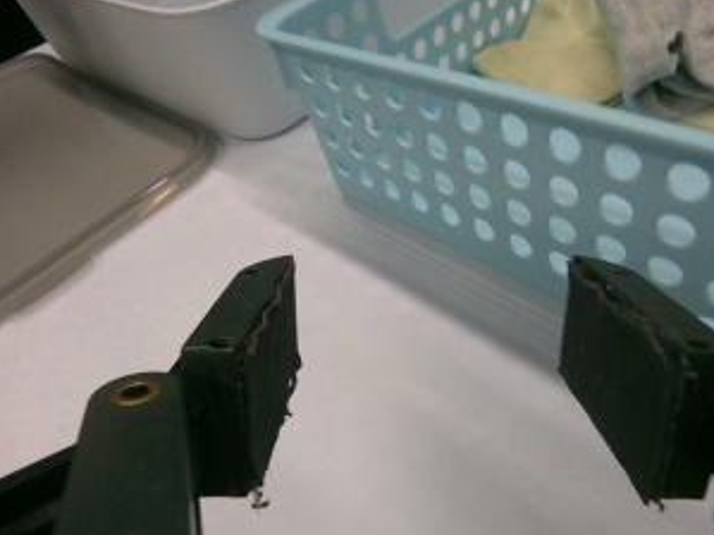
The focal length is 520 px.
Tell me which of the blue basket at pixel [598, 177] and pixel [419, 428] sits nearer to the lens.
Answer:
The blue basket at pixel [598, 177].
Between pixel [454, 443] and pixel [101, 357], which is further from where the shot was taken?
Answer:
Pixel [101, 357].
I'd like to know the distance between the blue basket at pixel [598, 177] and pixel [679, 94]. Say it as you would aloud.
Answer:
Thirteen centimetres.
